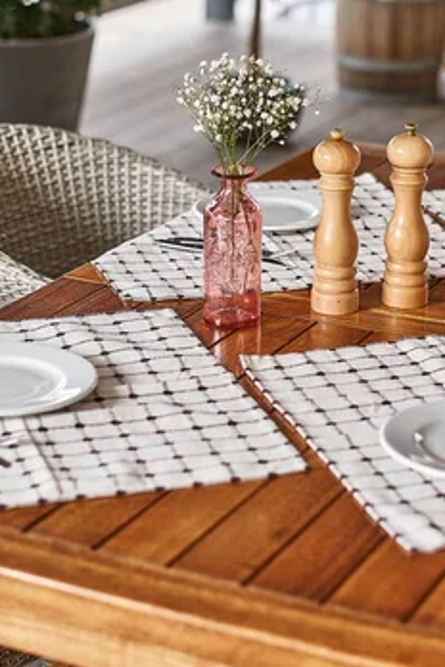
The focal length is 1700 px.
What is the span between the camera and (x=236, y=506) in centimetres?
167

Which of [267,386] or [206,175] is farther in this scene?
[206,175]

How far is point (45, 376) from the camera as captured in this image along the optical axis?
76.7 inches

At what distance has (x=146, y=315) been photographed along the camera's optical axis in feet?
7.10

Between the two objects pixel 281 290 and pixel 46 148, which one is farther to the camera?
pixel 46 148

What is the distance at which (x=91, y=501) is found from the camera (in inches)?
66.2

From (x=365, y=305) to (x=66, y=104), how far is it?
266 centimetres

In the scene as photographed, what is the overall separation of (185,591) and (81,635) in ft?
0.40

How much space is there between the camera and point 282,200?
8.58 feet

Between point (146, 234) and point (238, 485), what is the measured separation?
32.3 inches

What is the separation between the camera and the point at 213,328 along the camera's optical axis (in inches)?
84.1

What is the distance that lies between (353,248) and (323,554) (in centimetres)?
68

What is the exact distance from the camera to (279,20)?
24.7 ft

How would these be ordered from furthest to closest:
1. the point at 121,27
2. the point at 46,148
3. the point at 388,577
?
the point at 121,27
the point at 46,148
the point at 388,577

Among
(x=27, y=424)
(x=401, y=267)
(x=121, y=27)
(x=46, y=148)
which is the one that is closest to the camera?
(x=27, y=424)

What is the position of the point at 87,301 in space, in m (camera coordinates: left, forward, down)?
(0.18, 2.23, -0.04)

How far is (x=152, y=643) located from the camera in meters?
1.52

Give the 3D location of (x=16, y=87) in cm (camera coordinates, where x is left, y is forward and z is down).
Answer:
(56, 461, -67)

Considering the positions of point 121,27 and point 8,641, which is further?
point 121,27

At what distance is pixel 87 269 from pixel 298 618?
974 mm

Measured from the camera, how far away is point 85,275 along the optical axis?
233 cm

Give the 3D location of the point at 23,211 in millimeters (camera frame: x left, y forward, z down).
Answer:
(342, 2927, -210)

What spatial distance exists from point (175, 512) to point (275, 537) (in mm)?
108
